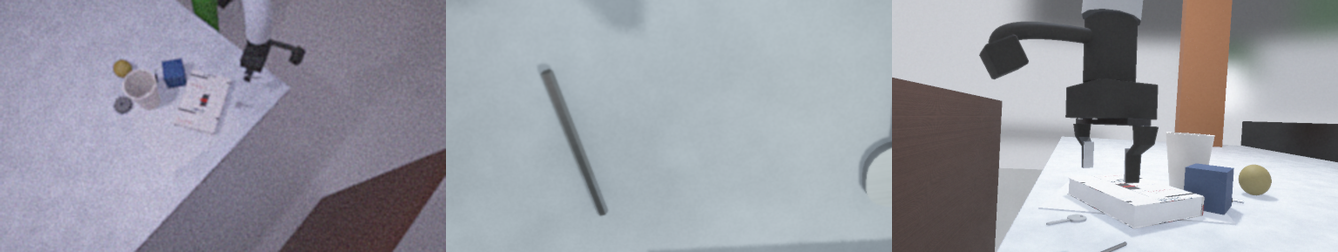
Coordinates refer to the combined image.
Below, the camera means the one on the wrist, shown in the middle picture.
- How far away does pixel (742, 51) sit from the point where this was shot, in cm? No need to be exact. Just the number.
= 17
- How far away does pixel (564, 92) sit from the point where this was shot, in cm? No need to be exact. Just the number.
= 17
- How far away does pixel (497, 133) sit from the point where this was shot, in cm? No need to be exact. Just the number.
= 18
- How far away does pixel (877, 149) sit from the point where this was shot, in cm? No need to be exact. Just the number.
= 19
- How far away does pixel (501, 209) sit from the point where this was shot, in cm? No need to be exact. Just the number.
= 19
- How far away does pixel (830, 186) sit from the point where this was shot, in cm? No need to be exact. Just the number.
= 20
